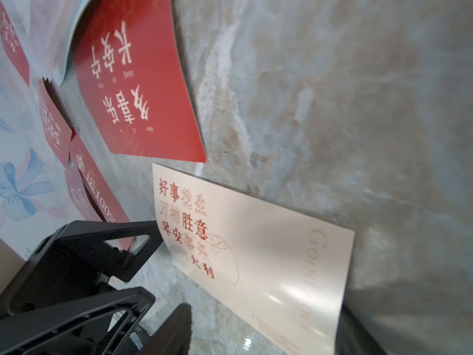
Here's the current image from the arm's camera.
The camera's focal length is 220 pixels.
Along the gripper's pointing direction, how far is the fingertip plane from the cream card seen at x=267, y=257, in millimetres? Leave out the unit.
25
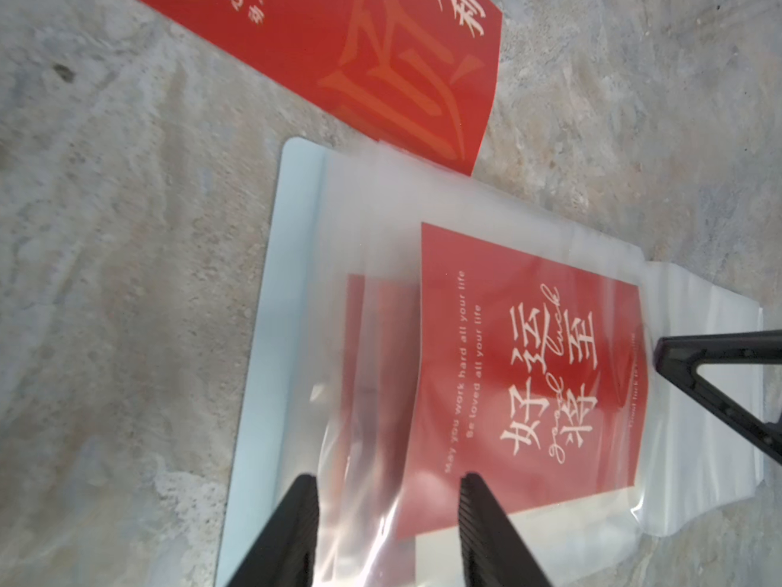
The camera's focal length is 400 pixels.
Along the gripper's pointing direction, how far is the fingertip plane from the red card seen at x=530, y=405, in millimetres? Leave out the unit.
48
